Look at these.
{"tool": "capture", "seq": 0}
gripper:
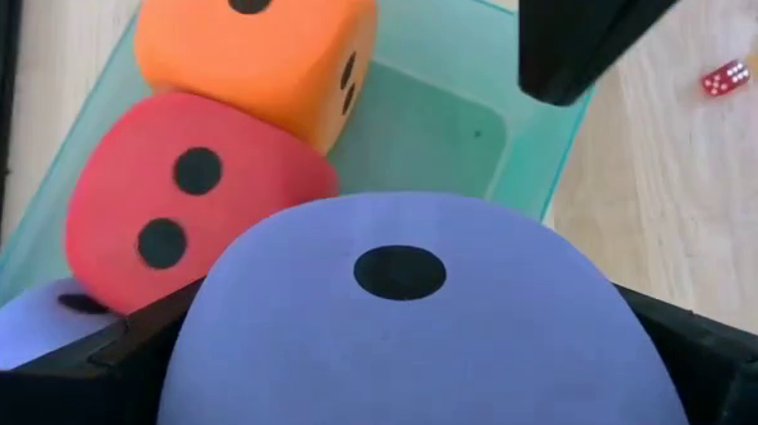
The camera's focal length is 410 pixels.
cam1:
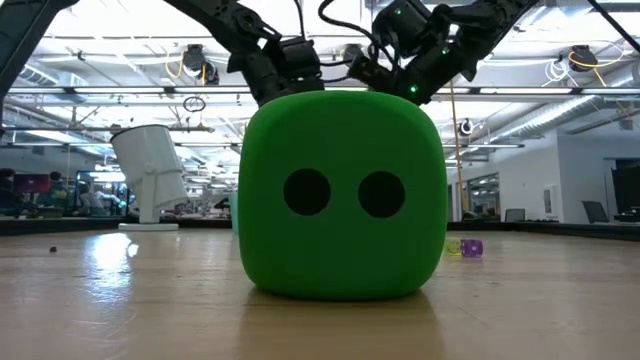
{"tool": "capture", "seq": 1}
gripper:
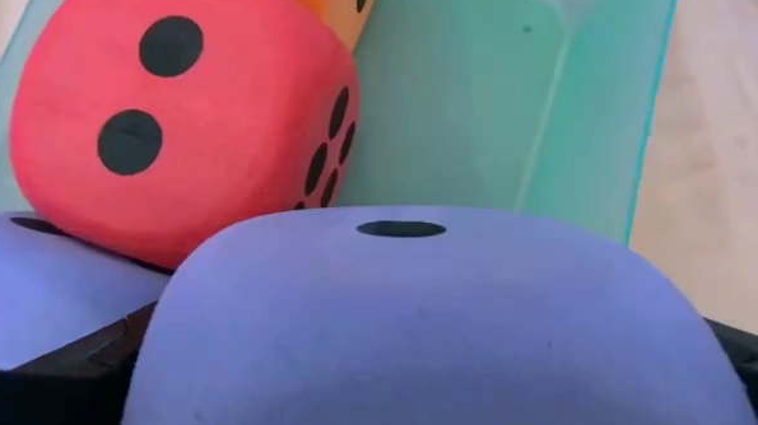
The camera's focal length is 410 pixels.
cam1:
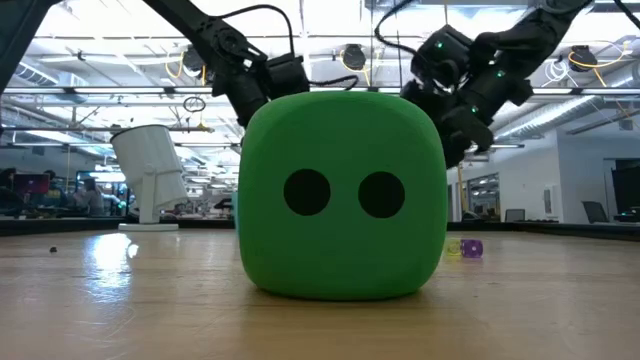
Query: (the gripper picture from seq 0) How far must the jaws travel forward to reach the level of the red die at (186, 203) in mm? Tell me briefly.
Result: 37 mm in the pointing direction.
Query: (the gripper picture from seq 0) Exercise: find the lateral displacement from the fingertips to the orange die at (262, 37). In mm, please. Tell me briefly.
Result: 43 mm left.
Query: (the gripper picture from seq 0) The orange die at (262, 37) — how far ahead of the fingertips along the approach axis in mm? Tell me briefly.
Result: It's 64 mm.
